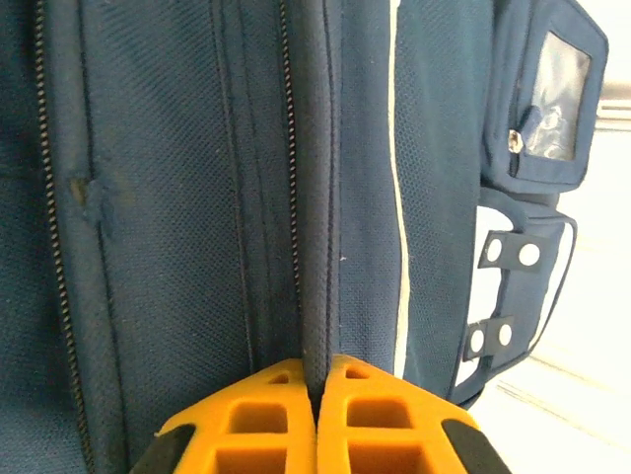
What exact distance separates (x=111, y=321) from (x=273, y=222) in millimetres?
37

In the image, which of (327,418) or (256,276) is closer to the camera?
(327,418)

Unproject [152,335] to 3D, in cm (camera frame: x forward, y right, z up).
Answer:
(7.8, -3.3, -2.1)

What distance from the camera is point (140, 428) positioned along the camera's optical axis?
79 mm

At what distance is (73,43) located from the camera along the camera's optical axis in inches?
2.57

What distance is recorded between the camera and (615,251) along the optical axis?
0.657 meters

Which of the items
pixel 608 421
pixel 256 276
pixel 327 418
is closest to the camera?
pixel 327 418

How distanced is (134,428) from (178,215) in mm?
45

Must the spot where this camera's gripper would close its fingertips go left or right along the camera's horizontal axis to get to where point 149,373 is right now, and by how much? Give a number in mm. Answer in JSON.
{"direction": "left", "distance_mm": 34}

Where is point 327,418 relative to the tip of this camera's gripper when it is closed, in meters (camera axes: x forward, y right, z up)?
(-0.030, 0.002, 0.004)

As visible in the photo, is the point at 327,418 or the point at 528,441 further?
the point at 528,441

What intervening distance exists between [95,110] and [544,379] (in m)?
0.794

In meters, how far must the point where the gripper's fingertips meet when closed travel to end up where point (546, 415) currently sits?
0.737

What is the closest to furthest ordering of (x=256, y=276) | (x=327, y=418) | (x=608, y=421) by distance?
1. (x=327, y=418)
2. (x=256, y=276)
3. (x=608, y=421)

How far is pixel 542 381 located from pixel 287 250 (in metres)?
0.757

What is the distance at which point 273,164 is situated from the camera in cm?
8.0

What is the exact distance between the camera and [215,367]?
8.5cm

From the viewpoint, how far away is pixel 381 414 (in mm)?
72

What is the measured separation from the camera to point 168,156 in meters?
0.076

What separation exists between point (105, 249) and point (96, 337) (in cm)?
1.7

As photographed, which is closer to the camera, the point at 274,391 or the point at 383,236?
the point at 274,391

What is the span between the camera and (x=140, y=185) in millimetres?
74

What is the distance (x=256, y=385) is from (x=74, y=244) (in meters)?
0.043

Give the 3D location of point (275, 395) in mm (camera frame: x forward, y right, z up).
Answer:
(72, -7, -30)

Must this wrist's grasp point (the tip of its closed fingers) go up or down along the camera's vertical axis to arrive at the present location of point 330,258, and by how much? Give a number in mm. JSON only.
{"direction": "up", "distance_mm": 30}

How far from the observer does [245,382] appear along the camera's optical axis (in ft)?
0.253

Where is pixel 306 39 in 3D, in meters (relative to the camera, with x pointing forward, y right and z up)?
(0.070, -0.001, 0.036)
